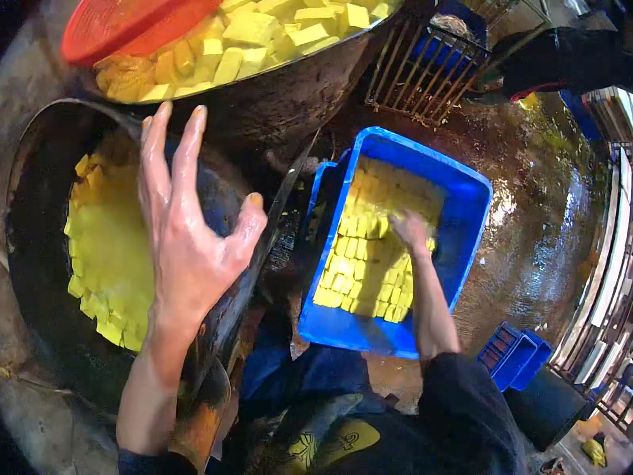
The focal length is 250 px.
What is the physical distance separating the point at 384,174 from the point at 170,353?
62.2 centimetres

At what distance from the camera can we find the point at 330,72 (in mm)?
267

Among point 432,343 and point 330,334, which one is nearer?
point 432,343

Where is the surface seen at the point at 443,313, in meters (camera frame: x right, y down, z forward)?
(0.223, 0.135, 0.376)

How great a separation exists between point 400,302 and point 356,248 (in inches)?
8.42

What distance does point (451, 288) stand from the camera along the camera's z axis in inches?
21.87

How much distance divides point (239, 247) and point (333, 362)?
0.484 m

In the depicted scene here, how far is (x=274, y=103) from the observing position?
28.7 cm

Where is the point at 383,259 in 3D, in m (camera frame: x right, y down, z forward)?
(0.185, 0.061, 0.655)

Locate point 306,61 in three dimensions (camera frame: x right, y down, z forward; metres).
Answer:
(-0.013, -0.191, 0.215)

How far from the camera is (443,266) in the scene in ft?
1.993

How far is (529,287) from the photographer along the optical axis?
1318mm

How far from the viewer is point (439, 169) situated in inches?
23.20

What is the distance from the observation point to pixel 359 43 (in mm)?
216

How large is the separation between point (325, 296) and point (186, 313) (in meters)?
0.531

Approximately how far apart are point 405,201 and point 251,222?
22.30 inches

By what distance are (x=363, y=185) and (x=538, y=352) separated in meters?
1.949

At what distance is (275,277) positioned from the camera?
1.210m

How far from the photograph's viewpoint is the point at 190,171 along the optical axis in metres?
0.152
